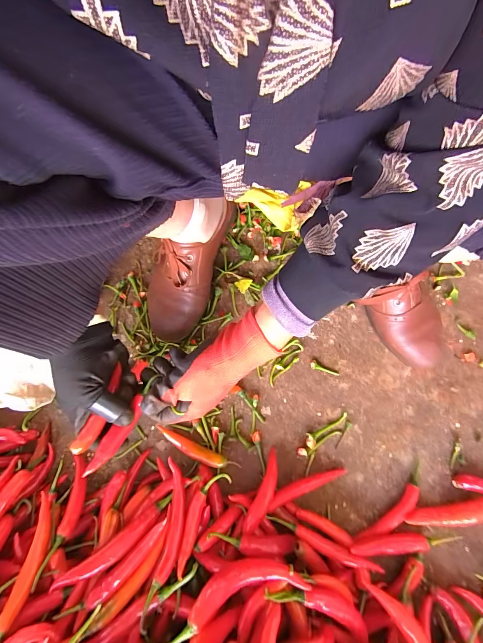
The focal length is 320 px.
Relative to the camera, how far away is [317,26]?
11.3 centimetres

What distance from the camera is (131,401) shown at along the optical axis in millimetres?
355

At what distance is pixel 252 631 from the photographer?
0.325m

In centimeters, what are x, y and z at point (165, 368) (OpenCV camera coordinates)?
(-9.4, 5.4, 39.0)

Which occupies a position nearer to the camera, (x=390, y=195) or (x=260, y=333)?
(x=390, y=195)

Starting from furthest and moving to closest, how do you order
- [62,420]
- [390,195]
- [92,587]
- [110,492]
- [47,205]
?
[62,420]
[110,492]
[92,587]
[390,195]
[47,205]

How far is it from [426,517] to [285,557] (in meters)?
0.169

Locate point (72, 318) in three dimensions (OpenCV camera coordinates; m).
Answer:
(-0.139, -0.004, 0.256)

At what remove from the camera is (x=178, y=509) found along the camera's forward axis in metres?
0.372

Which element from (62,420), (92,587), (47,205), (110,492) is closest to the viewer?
(47,205)

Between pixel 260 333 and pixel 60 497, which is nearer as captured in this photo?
pixel 260 333

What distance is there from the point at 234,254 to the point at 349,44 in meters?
0.372

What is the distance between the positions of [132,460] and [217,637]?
0.651 feet

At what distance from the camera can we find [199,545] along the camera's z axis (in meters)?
0.357

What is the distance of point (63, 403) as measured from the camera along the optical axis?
1.129 feet

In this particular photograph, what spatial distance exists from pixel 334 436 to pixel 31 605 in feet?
1.207

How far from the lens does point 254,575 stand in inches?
12.94

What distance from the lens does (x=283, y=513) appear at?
398 mm

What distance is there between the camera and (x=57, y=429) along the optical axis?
437 millimetres

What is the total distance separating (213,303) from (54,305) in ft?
0.831

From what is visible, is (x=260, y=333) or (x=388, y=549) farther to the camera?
(x=388, y=549)

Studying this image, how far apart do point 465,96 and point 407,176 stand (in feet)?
0.170

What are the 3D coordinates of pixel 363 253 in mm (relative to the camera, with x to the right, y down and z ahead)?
(96, -56, 251)
